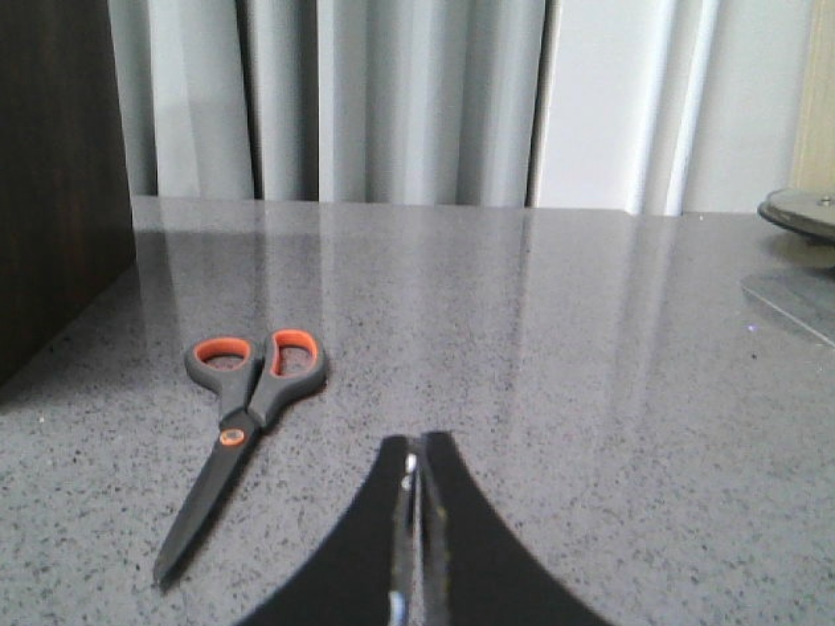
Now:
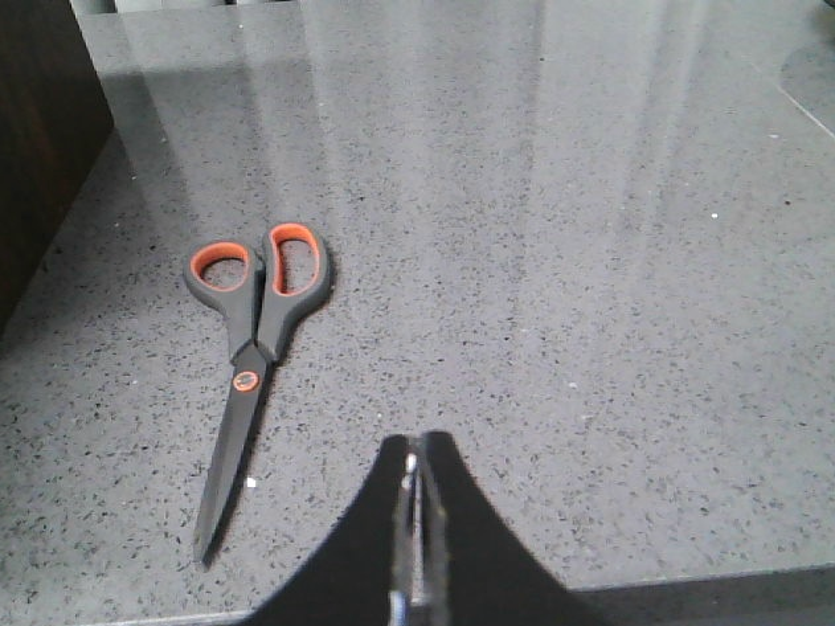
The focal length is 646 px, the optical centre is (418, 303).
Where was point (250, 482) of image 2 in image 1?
[222, 524]
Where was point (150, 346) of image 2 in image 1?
[140, 412]
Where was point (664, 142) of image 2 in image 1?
[638, 309]
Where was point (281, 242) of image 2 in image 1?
[281, 346]
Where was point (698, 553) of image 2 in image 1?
[690, 616]
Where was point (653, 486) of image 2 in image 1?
[640, 556]
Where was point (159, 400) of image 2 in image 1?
[140, 453]
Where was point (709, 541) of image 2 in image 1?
[702, 606]
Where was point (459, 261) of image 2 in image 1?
[449, 372]
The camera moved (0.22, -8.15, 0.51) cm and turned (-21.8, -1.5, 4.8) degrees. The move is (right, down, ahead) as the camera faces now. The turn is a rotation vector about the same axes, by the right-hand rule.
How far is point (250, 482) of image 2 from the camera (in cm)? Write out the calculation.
Same point in image 1: (222, 524)
Lens distortion: small
Corrected for the turn = (222, 524) rotated by (21.8, 1.5, -4.8) degrees = (259, 284)
Shift in y = 284 − 482 = -198 px
Pixels from centre = 284 − 303 = -19 px
Depth = (focal length × move down − pixels from centre × move ahead) / shift = (646 × (-8.15) − (-19) × 0.51) / (-198) = (-5264.9 − (-9.69)) / (-198) = -5255.21 / (-198) = 26.5 cm
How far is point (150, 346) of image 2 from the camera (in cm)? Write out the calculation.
Same point in image 1: (140, 412)
Lens distortion: small
Corrected for the turn = (140, 412) rotated by (21.8, 1.5, -4.8) degrees = (159, 186)
Shift in y = 186 − 346 = -160 px
Pixels from centre = 186 − 303 = -117 px
Depth = (focal length × move down − pixels from centre × move ahead) / shift = (646 × (-8.15) − (-117) × 0.51) / (-160) = (-5264.9 − (-59.67)) / (-160) = -5205.23 / (-160) = 32.5 cm
